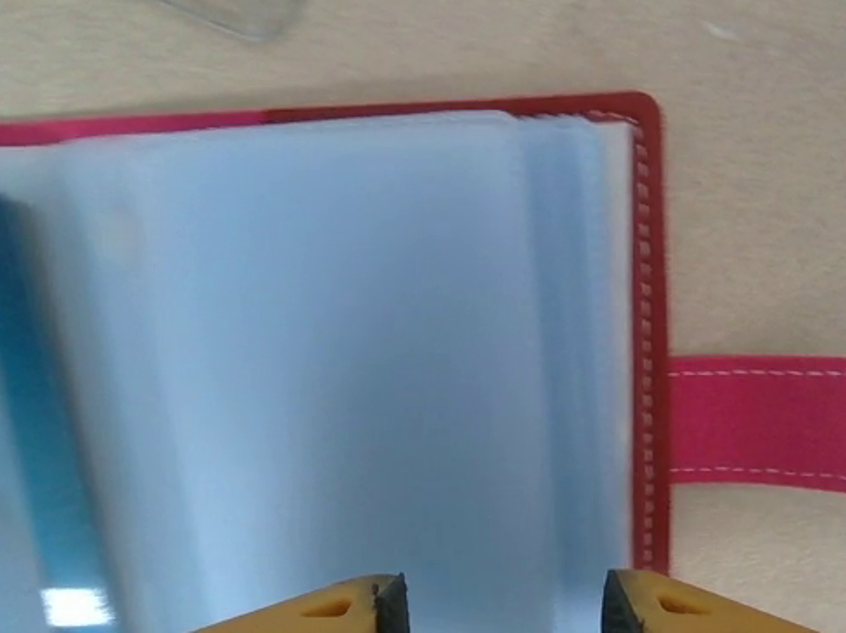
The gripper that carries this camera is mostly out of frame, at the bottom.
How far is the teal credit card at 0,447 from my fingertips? 77 mm
